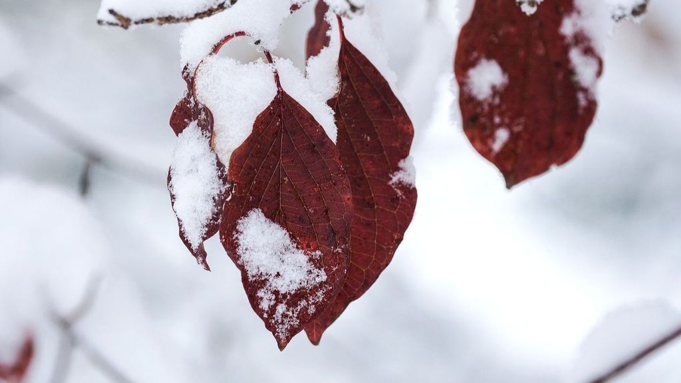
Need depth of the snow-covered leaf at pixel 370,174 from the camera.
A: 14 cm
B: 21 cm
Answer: A
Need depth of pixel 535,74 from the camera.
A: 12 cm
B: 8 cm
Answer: A
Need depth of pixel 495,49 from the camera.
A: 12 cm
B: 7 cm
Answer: A
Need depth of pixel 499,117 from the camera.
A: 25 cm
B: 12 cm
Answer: B
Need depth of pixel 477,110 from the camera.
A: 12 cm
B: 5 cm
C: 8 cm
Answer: A
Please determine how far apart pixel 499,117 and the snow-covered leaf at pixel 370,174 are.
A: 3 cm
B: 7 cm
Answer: A
